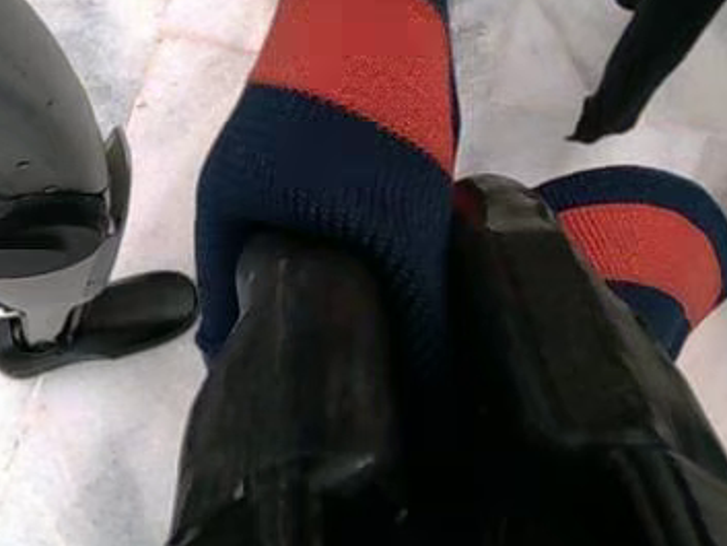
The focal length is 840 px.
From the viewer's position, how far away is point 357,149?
0.072m

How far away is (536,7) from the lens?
31.73 inches

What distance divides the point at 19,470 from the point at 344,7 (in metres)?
0.721

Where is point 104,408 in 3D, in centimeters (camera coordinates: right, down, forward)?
(-23.0, 12.1, 72.3)

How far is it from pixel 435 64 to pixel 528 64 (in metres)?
0.742

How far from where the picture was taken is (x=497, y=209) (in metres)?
0.078

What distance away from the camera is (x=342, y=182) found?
0.070 m

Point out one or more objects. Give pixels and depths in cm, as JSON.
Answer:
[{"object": "navy-and-red striped garment", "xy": [355, 134], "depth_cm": 7.2}]

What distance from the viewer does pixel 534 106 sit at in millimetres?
777

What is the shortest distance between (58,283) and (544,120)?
49.2cm

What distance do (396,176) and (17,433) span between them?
28.90 inches

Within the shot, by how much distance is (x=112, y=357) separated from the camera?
0.683 metres

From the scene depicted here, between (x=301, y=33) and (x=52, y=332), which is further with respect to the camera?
(x=52, y=332)

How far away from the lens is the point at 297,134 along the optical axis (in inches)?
2.86

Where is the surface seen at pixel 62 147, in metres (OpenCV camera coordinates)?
(-0.130, -0.054, 0.353)

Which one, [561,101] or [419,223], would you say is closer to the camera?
[419,223]

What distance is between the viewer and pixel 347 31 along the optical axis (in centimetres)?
7.9

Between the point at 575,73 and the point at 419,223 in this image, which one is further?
the point at 575,73
